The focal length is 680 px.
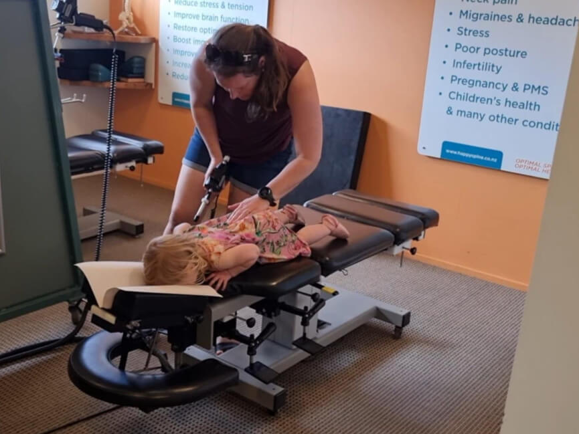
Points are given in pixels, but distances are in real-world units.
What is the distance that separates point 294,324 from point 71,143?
1780mm

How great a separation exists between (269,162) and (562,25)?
1.52 m

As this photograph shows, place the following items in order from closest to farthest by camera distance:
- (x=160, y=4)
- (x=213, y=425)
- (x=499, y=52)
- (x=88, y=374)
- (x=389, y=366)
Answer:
(x=88, y=374) → (x=213, y=425) → (x=389, y=366) → (x=499, y=52) → (x=160, y=4)

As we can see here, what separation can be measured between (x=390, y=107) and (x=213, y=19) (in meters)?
1.31

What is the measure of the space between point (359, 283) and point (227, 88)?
1468 mm

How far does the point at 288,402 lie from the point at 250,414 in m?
0.15

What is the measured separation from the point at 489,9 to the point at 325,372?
6.13 ft

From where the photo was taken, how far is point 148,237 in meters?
3.76

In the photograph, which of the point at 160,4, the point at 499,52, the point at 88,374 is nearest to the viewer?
the point at 88,374

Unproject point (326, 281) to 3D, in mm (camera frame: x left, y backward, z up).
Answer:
(-180, -3297, -309)

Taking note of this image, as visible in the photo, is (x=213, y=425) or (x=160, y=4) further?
(x=160, y=4)

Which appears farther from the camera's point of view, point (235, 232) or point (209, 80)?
point (209, 80)

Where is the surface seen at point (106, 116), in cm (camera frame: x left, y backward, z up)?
(134, -492, 73)

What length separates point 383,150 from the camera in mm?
3725

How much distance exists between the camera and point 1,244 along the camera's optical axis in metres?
2.34

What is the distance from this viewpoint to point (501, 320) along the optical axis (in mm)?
3076

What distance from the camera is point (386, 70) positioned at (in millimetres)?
3612

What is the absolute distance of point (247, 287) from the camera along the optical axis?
1.93 metres

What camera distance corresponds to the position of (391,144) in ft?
12.1

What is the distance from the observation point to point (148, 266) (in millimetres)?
1827

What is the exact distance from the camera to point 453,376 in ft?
8.40

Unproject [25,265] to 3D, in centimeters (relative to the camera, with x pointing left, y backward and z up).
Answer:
(96, -243, -17)
